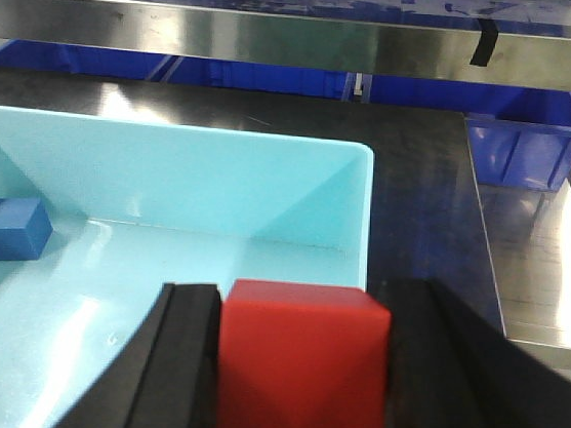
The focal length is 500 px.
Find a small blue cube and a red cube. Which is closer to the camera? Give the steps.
Small blue cube: pixel (14, 228), depth ≈ 37.8 cm
Red cube: pixel (303, 363), depth ≈ 9.5 cm
Depths: 9.5 < 37.8
Answer: red cube
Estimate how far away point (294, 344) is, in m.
0.09
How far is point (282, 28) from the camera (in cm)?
55.8
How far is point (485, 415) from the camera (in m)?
0.07
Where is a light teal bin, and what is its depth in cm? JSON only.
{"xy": [363, 217], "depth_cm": 31.0}
